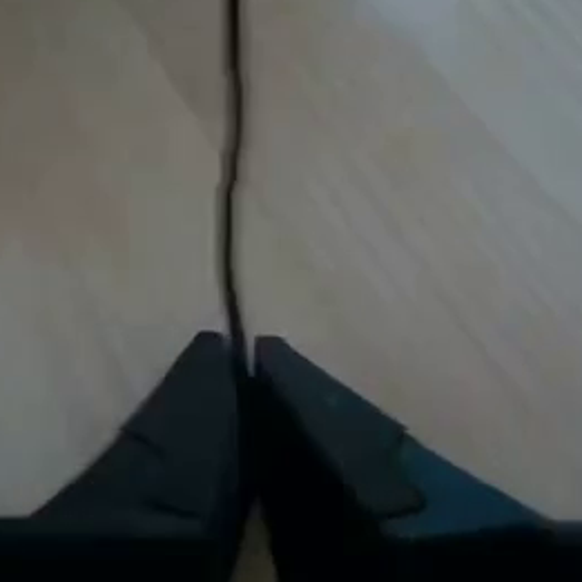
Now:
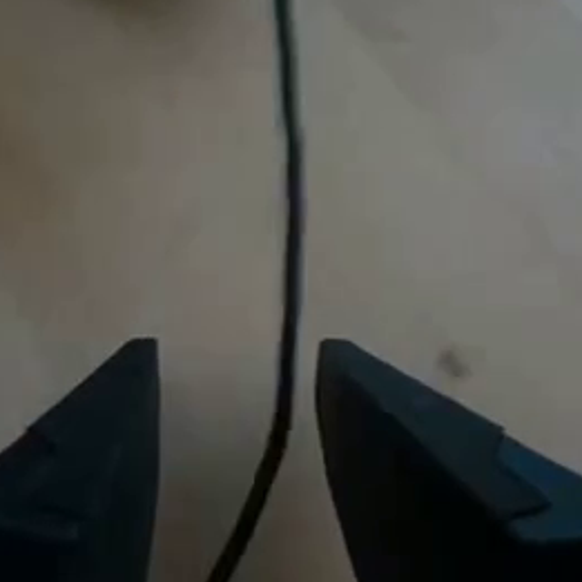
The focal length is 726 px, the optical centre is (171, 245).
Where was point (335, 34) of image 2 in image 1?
[137, 76]
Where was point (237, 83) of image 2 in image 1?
[7, 132]
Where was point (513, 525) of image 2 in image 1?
on the gripper
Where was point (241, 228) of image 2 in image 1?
out of view
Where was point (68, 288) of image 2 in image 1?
out of view
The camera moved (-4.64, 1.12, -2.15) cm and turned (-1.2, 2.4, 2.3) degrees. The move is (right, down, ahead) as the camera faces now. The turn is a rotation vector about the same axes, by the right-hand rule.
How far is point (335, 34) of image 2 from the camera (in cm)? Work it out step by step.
In image 1: (137, 76)
Lens distortion: small
With the camera's turn undone = (137, 76) rotated by (1.2, -2.4, -2.3) degrees = (99, 61)
Disparity in x = 99 - 335 = -236 px
Pixels from centre = 99 - 171 = -72 px
Depth = (focal length * move right - pixels from centre * move ahead) / disparity = (726 * (-4.64) - (-72) * (-2.15)) / (-236) = (-3368.64 - 154.8) / (-236) = -3523.44 / (-236) = 14.9 cm
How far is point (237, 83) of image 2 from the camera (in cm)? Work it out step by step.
In image 1: (7, 132)
Lens distortion: small
With the camera's turn undone = (7, 132) rotated by (1.2, -2.4, -2.3) degrees = (-31, 122)
Disparity in x = -31 - 237 = -268 px
Pixels from centre = -31 - 171 = -202 px
Depth = (focal length * move right - pixels from centre * move ahead) / disparity = (726 * (-4.64) - (-202) * (-2.15)) / (-268) = (-3368.64 - 434.3) / (-268) = -3802.94 / (-268) = 14.2 cm
